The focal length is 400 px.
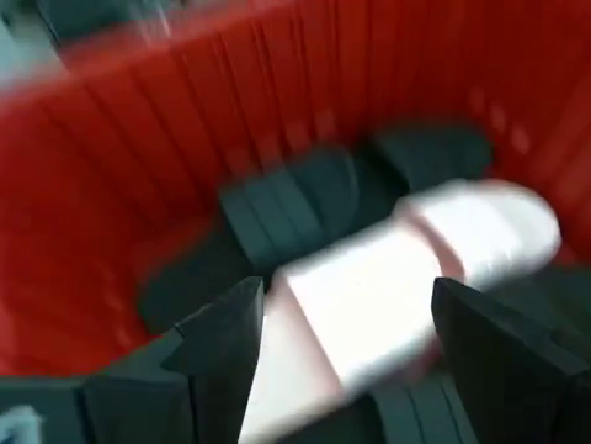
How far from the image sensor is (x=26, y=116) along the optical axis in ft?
0.846

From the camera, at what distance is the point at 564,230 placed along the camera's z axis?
0.373 m

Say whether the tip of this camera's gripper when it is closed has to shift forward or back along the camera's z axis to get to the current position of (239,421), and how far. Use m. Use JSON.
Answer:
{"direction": "back", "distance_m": 0.024}

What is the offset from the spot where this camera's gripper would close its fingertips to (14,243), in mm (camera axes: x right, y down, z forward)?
(-178, -7, 127)

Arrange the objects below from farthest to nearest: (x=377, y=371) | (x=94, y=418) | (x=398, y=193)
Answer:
(x=398, y=193) → (x=377, y=371) → (x=94, y=418)

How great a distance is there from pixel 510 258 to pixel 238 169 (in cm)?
25.4

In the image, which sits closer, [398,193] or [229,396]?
[229,396]

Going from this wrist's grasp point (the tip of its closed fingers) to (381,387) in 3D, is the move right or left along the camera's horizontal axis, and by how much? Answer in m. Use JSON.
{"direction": "right", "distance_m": 0.051}

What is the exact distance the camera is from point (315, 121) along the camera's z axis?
1.247 ft

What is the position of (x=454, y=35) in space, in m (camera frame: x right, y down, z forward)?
(0.146, -0.171, 0.359)

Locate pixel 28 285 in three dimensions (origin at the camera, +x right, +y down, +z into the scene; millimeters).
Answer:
(-152, 36, 231)

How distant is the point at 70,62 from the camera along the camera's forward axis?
0.262m

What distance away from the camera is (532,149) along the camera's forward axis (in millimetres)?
372

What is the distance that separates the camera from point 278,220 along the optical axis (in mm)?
355

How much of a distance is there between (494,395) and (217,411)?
52 millimetres

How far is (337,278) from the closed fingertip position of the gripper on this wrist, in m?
0.218

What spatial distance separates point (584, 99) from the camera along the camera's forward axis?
305mm

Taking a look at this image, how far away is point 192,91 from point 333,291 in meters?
0.187

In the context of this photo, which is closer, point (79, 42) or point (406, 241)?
point (406, 241)

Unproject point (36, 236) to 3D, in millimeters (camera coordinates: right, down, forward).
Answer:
(-165, 9, 258)

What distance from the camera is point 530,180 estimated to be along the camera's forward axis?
390 mm

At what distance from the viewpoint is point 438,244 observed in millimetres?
337

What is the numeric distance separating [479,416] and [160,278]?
321 mm

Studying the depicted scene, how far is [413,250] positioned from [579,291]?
0.129m

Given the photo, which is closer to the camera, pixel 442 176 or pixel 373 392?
pixel 373 392

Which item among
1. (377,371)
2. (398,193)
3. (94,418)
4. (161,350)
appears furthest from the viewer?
(398,193)

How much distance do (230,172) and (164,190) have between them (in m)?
0.062
